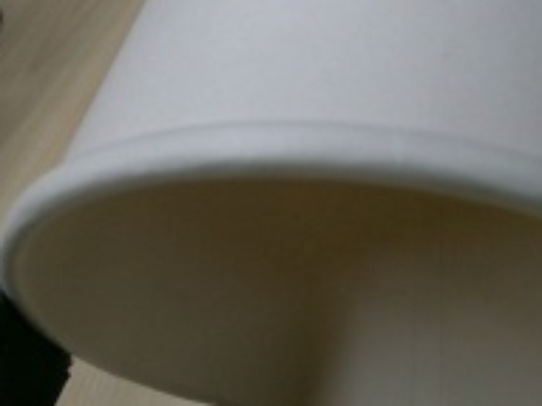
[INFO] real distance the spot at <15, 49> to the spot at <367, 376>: 30.1 cm
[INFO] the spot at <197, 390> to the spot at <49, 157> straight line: 19.6 cm
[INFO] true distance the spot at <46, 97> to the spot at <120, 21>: 6.0 cm
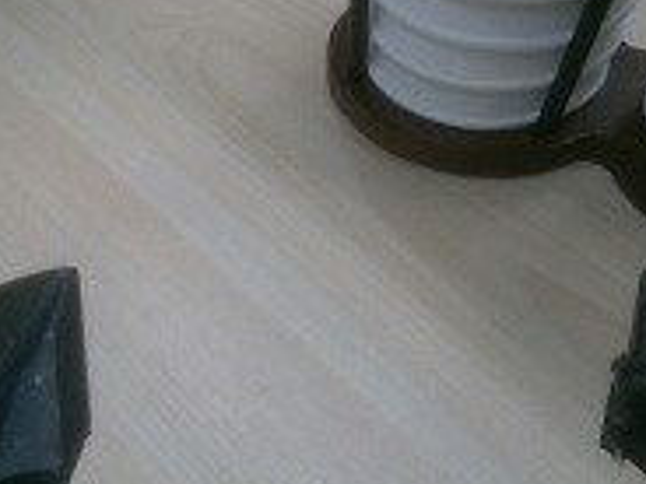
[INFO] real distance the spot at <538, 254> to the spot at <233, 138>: 11.0 cm
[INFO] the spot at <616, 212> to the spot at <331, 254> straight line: 9.2 cm
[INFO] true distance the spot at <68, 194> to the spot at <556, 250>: 15.7 cm
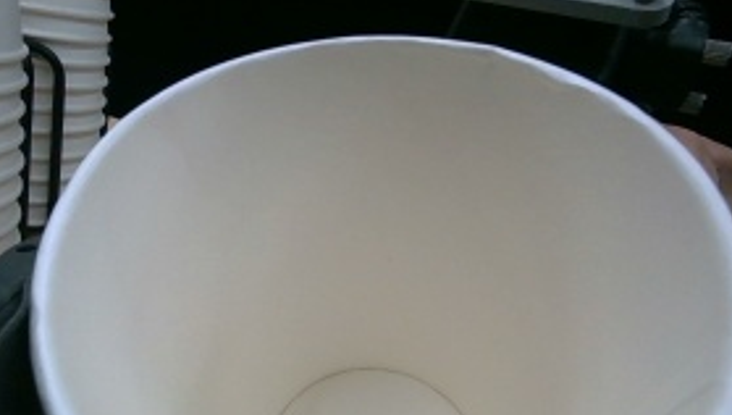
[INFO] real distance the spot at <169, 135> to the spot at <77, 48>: 27.5 cm
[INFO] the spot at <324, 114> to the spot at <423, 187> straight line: 2.2 cm
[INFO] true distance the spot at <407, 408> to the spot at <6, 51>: 22.9 cm
